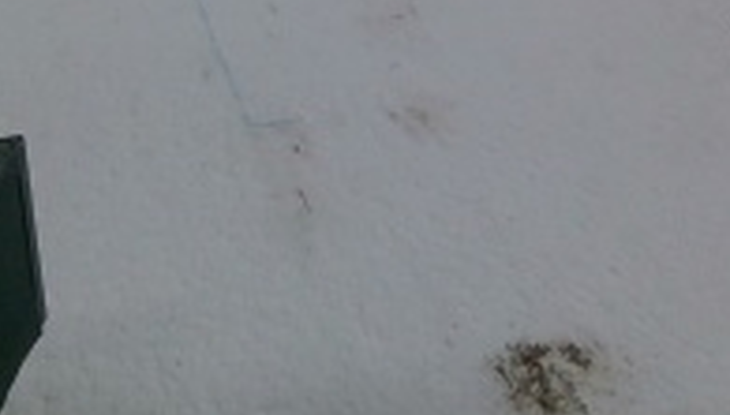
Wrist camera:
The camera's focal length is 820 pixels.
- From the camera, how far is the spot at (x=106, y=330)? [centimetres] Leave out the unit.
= 16
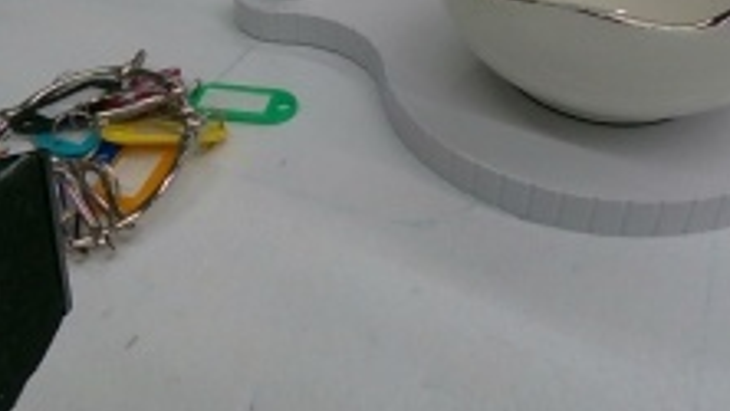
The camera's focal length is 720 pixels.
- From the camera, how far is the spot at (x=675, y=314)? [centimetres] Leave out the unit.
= 22
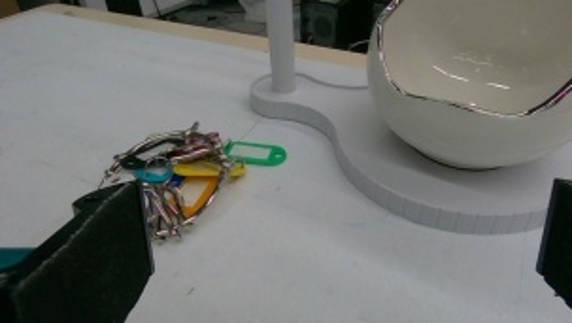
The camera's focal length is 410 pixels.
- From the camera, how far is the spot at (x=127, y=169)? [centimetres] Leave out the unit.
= 27
